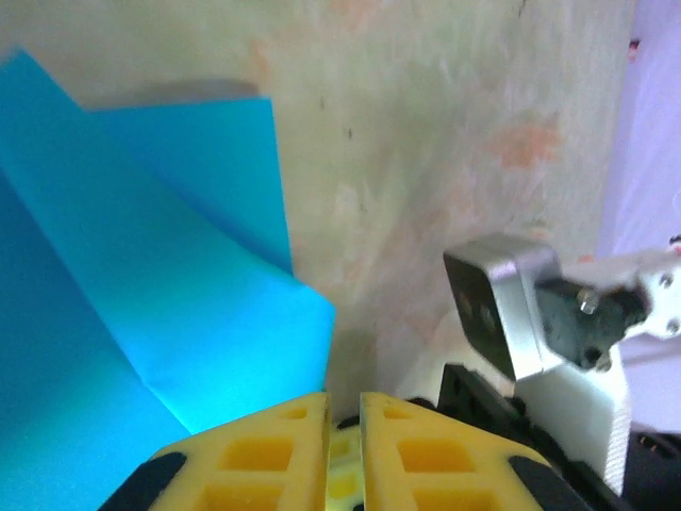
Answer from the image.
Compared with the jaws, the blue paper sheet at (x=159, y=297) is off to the left.
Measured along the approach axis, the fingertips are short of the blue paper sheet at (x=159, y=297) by 14 millimetres.
